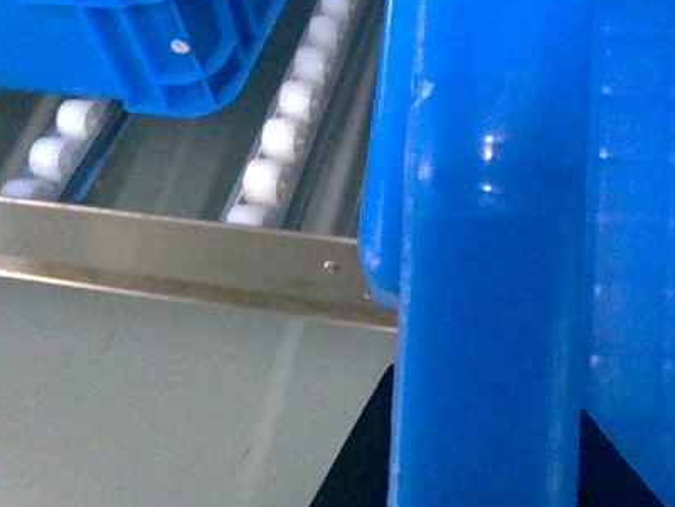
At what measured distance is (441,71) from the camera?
0.215ft

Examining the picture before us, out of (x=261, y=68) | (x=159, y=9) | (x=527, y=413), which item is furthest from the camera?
(x=261, y=68)

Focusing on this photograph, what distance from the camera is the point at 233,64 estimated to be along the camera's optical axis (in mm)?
435

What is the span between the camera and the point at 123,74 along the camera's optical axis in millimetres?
408

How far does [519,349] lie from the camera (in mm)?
62

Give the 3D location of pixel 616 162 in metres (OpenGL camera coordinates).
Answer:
(0.090, 0.029, -0.212)

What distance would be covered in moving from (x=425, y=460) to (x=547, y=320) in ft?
0.056

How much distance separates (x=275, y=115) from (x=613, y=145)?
26.0cm

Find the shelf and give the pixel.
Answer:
[100, 258]

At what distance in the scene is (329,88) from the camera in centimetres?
45.3

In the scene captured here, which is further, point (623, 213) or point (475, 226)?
point (623, 213)

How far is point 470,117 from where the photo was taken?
6.4cm

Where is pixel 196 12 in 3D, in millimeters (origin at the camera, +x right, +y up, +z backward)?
(-78, 134, -384)

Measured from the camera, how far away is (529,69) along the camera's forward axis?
2.52 inches

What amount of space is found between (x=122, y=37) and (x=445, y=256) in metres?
0.369

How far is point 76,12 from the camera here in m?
0.374

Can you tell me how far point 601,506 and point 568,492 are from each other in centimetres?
1.4
